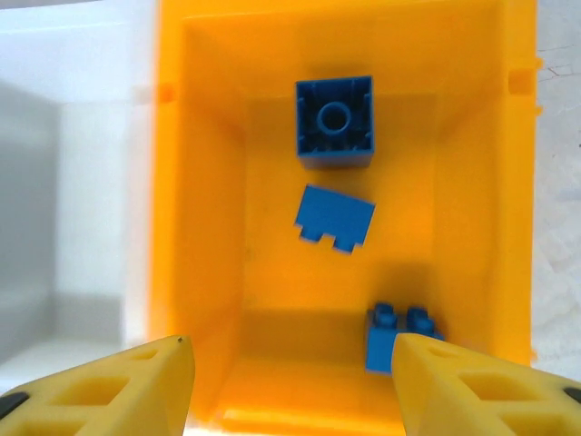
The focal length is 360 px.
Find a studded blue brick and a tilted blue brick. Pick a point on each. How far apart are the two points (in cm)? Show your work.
Studded blue brick: pixel (380, 345), depth ≈ 15.4 cm
Tilted blue brick: pixel (333, 218), depth ≈ 15.6 cm
Gap in the image plane ≈ 5.9 cm
Depth gap = 15.6 − 15.4 = 0.2 cm
Straight-line distance = √(gap in the image plane² + depth gap²) = √(5.9² + 0.2²) = 5.9 cm
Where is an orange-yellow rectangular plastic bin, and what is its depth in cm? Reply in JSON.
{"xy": [210, 183], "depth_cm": 14.7}
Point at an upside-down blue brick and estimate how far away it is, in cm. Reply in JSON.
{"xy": [333, 119], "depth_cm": 15.3}
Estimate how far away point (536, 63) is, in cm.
10.4
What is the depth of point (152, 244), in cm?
12.3
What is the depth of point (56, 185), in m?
0.216
